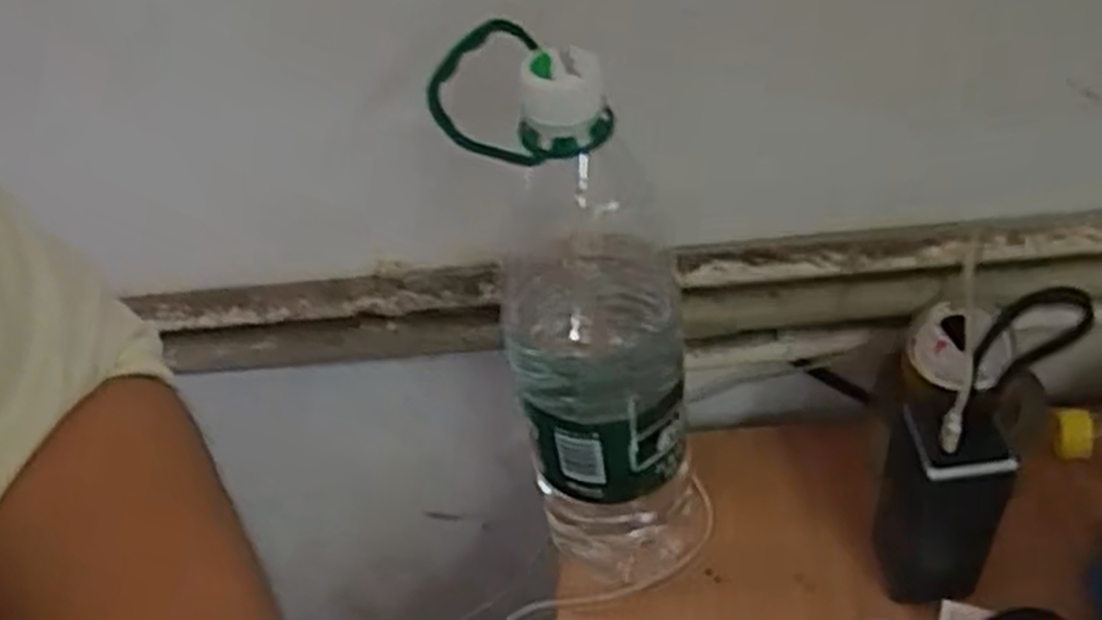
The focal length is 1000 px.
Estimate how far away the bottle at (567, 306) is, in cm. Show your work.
Edges: (504, 19), (666, 579)
Actual span ~ 30.2 cm
Apparent span = sqrt((666 - 504)**2 + (579 - 19)**2) = 583 px
Distance from the camera = focal length * actual span / apparent span = 1000 * 30.2 / 583 = 51.8 cm
